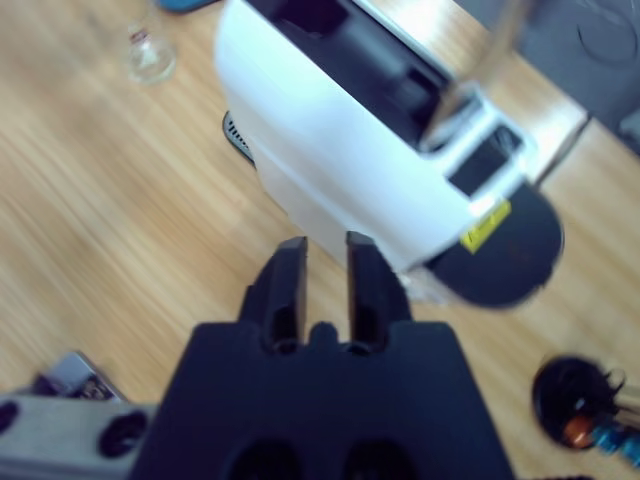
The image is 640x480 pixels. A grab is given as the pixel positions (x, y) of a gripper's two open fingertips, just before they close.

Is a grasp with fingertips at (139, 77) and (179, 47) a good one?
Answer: No

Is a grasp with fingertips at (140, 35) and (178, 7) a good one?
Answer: No

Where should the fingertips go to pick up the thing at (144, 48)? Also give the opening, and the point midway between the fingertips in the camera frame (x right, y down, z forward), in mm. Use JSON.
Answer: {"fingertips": [[117, 45], [173, 56]], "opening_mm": 76, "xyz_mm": [-236, -263, 379]}

